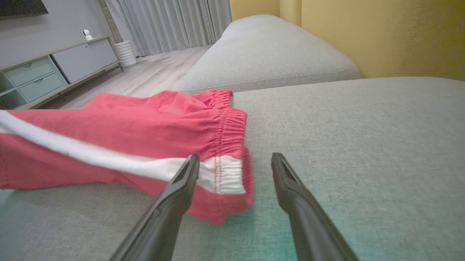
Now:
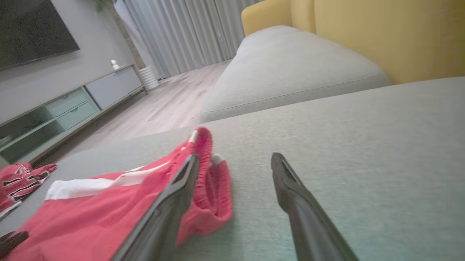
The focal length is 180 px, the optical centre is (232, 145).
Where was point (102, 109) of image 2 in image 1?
[71, 83]
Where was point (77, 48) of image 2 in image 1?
[45, 12]
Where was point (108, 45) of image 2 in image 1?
[81, 12]
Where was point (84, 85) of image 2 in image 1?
[50, 53]
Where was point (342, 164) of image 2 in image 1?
[301, 141]
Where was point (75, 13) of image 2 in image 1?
out of view
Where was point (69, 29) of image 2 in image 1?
out of view
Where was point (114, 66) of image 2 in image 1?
[87, 37]
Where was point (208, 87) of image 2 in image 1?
[189, 70]
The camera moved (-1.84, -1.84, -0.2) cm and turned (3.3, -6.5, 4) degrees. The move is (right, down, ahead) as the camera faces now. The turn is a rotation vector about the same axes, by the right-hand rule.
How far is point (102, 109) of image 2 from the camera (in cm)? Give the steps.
Match in image 1: (71, 83)
Lens distortion: too large to triangulate
Depth ≈ 209.1 cm
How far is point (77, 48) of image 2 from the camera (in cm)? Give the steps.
Match in image 1: (45, 12)
Lens distortion: too large to triangulate
Depth ≈ 215.5 cm
